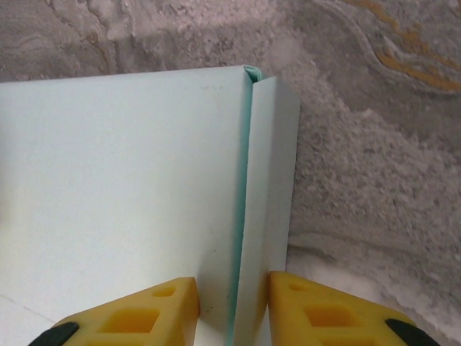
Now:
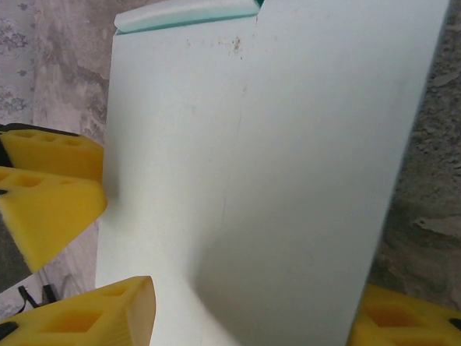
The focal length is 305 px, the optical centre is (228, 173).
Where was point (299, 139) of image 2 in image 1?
[197, 198]
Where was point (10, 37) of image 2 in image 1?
out of view
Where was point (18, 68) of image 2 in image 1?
out of view
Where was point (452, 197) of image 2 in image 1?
[301, 220]
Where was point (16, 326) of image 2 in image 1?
on the gripper
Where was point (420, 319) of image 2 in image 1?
on the gripper
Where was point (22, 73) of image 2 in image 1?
out of view
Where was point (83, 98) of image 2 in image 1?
out of view
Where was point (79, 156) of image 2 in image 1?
out of view
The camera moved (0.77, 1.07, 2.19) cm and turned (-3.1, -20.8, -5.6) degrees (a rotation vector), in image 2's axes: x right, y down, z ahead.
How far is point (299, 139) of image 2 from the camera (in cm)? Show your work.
In image 1: (197, 198)
Lens distortion: small
Corrected for the turn = (197, 198) rotated by (3.1, 20.8, 5.6) degrees = (308, 184)
Parallax in y = 184 - 139 = 45 px
Pixels from centre = 184 - 173 = 11 px
Depth = (focal length * move down - pixels from centre * move ahead) / parallax = (305 * 1.07 - 11 * 2.19) / 45 = (326.35 - 24.09) / 45 = 302.26 / 45 = 6.7 cm
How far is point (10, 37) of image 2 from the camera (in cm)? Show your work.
In image 1: out of view, so can't triangulate
Depth by eye ≈ 53.6 cm
